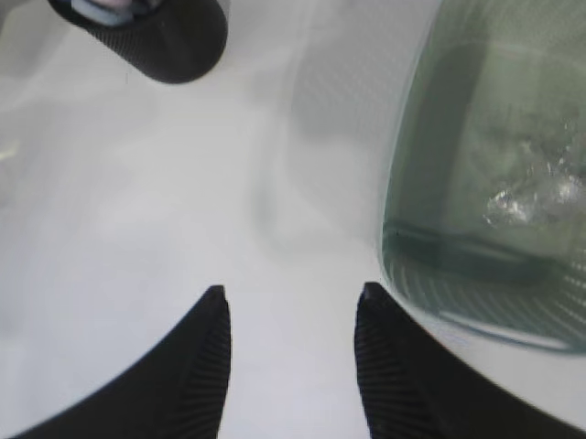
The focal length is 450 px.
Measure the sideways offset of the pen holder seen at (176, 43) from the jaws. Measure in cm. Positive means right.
-6.5

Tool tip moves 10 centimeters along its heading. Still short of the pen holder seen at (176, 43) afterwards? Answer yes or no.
yes

